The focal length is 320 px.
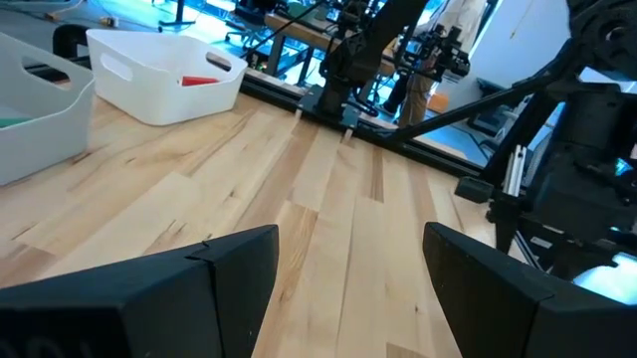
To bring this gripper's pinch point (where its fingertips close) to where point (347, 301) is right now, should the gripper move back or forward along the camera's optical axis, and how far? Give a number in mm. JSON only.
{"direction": "forward", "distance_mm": 190}

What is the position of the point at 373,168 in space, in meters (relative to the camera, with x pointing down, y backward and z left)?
(-0.024, -0.565, -0.091)

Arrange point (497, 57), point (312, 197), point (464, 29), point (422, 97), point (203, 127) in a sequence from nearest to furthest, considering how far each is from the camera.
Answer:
point (312, 197) < point (203, 127) < point (464, 29) < point (422, 97) < point (497, 57)

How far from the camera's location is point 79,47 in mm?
527

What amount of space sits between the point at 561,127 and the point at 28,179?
1.608 ft

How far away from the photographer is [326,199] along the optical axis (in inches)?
17.07

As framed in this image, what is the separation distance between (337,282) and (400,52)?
203.4cm

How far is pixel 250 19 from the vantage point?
10.982 ft

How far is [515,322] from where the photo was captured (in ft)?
0.207

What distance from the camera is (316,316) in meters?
0.274

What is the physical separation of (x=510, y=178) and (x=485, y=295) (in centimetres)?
62.6

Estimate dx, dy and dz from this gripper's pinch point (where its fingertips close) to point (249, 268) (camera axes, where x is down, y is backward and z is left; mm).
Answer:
(2, 32, 27)

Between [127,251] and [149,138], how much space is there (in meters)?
0.191

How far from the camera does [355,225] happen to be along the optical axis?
40.6cm

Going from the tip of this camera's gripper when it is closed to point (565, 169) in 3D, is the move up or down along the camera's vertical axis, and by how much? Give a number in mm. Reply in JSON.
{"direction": "up", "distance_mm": 30}

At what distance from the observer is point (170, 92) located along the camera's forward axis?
41.6 cm

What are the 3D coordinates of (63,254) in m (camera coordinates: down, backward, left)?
(0.055, -0.242, 0.196)

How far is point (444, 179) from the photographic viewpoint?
64.1cm

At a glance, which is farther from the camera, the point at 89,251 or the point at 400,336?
the point at 400,336

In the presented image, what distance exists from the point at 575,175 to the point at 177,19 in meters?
4.454

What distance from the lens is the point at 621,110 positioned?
0.271 metres

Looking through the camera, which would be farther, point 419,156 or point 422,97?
point 422,97

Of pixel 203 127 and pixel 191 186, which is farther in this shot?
pixel 203 127

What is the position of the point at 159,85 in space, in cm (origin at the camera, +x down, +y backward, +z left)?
(-12.2, -40.1, 20.3)

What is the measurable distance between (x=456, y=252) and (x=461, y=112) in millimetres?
598

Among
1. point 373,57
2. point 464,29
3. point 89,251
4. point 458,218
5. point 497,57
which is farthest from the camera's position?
point 497,57

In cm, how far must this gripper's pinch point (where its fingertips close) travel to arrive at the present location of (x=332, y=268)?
23.0
